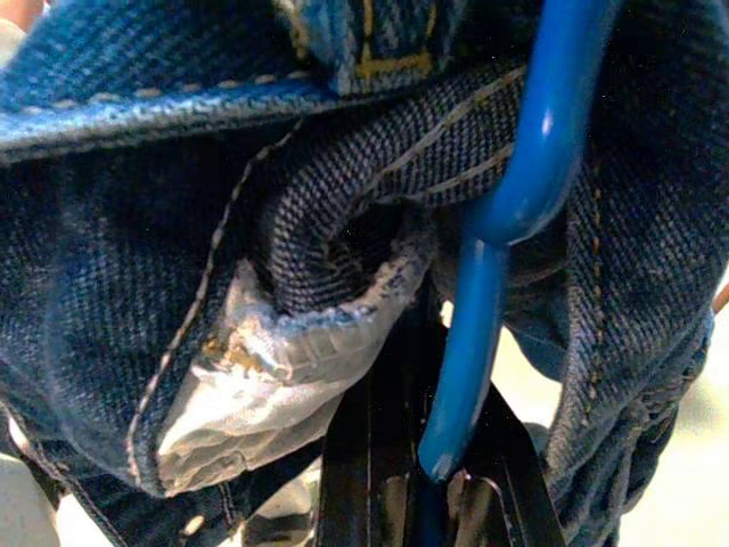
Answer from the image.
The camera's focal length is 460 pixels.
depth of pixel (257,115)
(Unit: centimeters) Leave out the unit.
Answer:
5
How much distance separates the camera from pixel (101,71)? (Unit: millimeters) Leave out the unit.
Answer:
49
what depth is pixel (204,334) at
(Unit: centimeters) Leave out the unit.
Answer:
6
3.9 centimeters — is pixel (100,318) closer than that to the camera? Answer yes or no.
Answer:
No.
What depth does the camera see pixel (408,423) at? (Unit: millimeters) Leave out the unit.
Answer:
69
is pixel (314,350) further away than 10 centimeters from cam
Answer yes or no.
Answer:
No.
